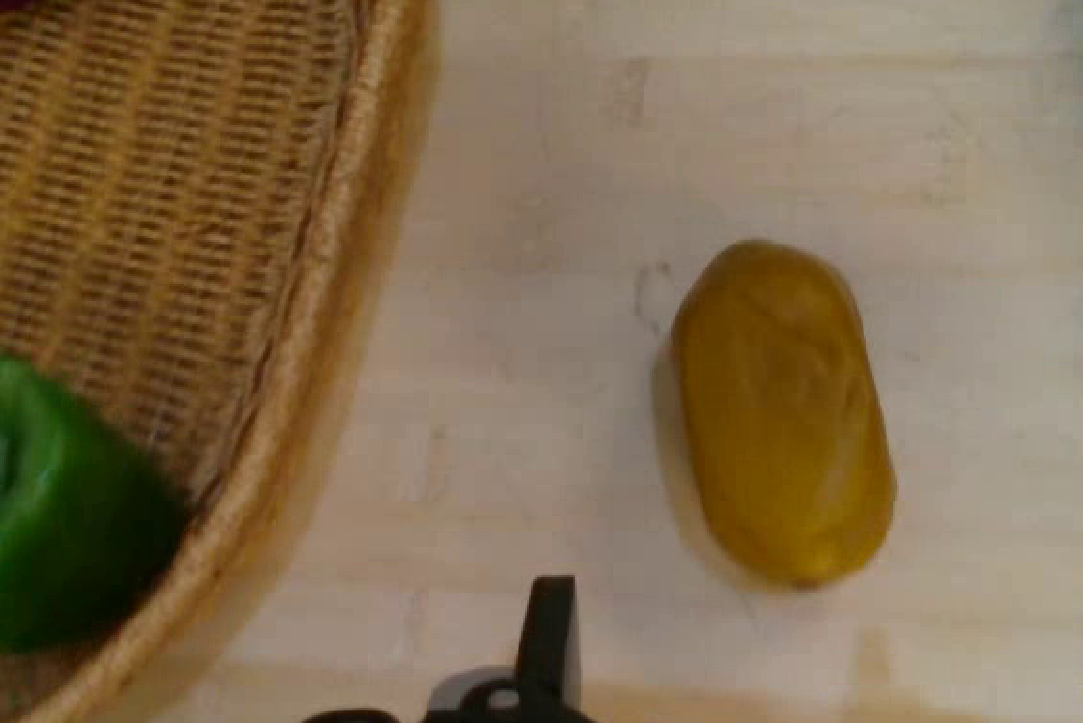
width check, the yellow-brown potato vs 6 centimeters: is it wider
Options: No | Yes
Answer:
No
The wooden cutting board or the yellow-brown potato: which one is farther away from the camera?
Options: the yellow-brown potato | the wooden cutting board
Answer:
the wooden cutting board
Distance between the wooden cutting board at (919, 121) and the yellow-brown potato at (781, 409) please
Options: 26.5 centimeters | 8.4 centimeters | 12.3 centimeters | 18.0 centimeters
Answer:
12.3 centimeters
The green bell pepper — depth?
Options: 47.1 centimeters | 27.4 centimeters | 139.4 centimeters | 81.0 centimeters
Answer:
27.4 centimeters
